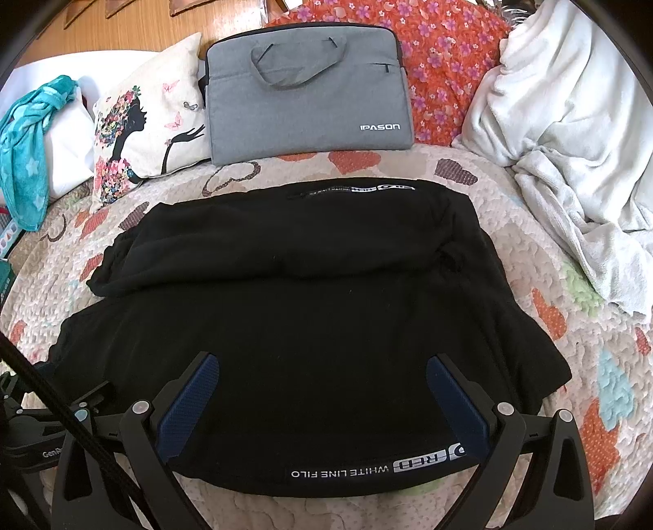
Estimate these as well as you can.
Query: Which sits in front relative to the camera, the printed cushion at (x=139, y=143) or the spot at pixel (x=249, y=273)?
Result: the spot at pixel (x=249, y=273)
